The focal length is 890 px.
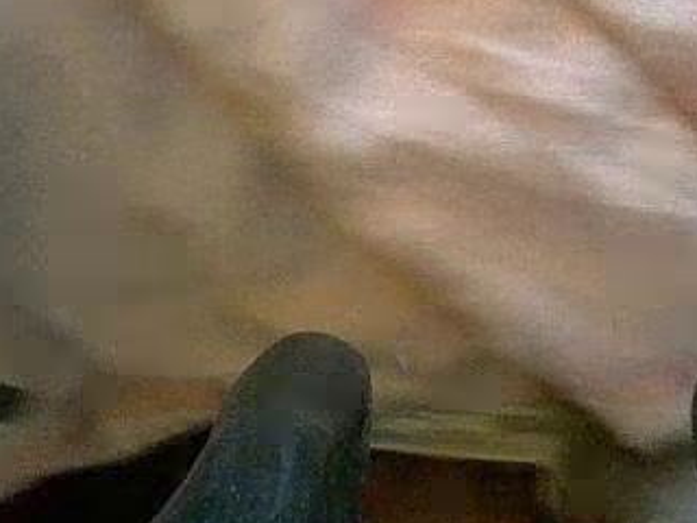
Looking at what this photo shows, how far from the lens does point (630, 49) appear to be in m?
0.139

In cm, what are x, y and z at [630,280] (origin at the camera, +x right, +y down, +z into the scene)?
(4.7, 0.3, 14.5)

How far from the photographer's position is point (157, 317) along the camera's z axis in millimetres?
185

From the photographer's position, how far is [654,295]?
145mm

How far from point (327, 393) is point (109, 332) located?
4.51 inches

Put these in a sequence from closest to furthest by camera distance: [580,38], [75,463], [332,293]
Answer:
[580,38] < [332,293] < [75,463]

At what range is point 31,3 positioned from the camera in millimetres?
158

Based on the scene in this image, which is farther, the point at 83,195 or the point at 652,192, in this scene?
the point at 83,195

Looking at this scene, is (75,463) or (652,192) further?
(75,463)

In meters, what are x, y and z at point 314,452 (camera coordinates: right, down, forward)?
(-0.003, 0.016, 0.073)

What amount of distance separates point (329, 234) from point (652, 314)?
0.187 feet

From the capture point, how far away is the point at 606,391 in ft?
0.497

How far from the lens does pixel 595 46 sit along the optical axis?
0.140 m

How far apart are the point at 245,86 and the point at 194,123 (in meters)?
0.012

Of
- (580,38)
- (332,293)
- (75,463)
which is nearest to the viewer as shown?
(580,38)

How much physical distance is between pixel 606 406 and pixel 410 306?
4.0 centimetres

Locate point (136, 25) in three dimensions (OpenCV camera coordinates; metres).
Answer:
(-0.034, -0.038, 0.151)

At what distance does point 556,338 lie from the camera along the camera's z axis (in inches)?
5.89

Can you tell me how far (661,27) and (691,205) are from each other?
2.9 cm

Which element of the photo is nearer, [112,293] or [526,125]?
[526,125]

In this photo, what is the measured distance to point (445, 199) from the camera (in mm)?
147

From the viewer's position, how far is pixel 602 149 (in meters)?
0.141
